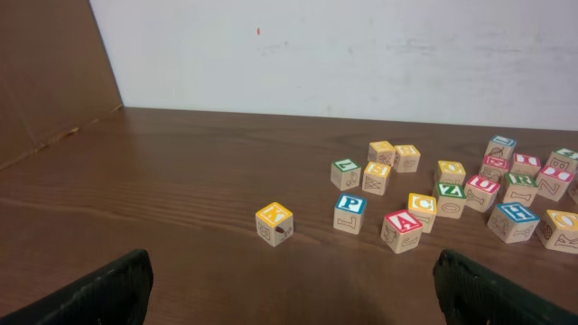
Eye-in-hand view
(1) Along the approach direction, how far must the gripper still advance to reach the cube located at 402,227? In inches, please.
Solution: 6.6
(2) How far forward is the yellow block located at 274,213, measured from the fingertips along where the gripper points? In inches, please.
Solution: 7.5
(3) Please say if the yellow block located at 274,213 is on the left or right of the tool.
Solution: left
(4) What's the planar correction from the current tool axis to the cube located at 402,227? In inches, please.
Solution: right: 4.5 and down: 4.6
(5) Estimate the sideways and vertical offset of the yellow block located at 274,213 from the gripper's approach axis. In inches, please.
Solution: left: 0.7 and down: 4.6
